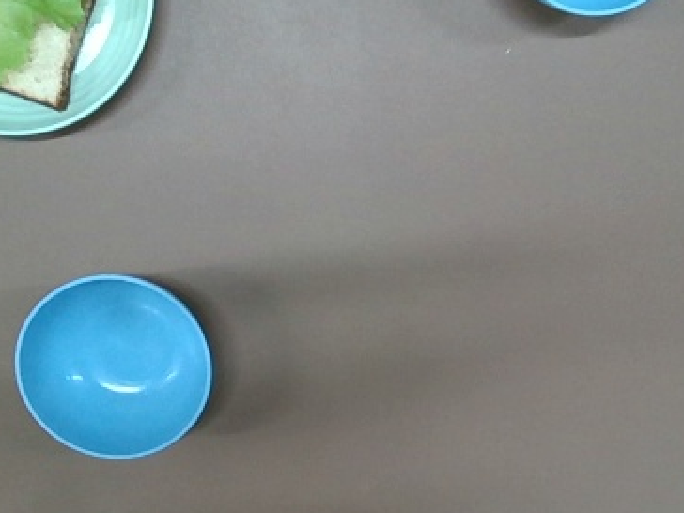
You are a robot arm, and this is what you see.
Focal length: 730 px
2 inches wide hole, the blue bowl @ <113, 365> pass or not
Nope.
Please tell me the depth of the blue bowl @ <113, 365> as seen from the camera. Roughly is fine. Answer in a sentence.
The range from the camera to the blue bowl @ <113, 365> is 21 inches.
